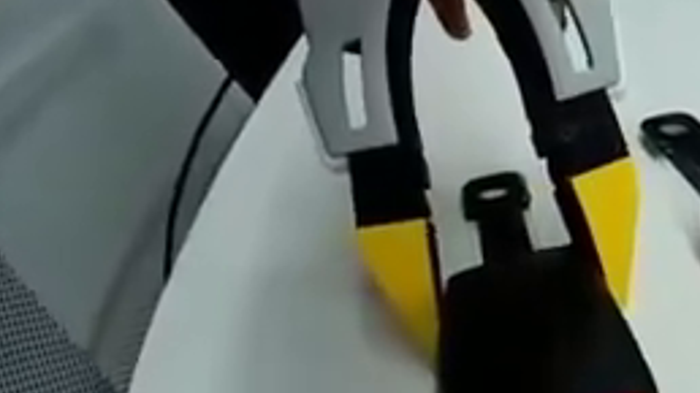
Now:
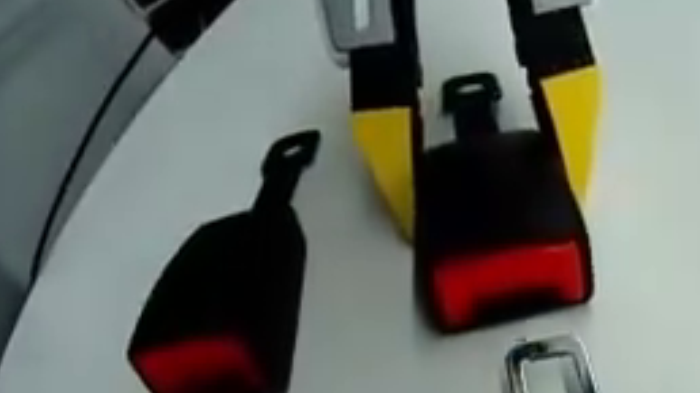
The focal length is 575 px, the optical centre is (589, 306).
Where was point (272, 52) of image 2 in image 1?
hidden
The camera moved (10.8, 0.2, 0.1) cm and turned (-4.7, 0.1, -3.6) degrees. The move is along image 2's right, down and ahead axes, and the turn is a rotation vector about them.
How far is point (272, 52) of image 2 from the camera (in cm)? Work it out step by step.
Match in image 1: hidden, so can't triangulate
Depth ≈ 34.1 cm
